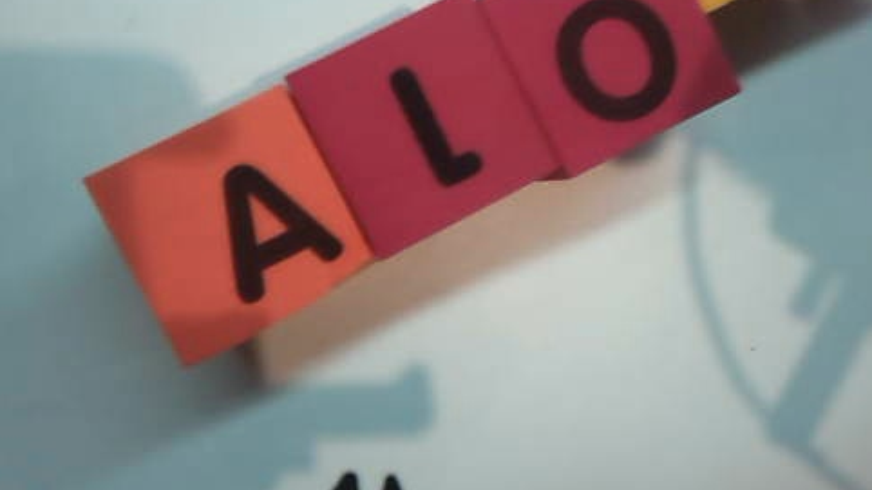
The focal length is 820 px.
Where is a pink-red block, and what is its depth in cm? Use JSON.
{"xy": [606, 37], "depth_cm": 20.5}
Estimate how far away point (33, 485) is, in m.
0.238
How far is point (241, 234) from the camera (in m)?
0.196
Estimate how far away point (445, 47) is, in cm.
20.2
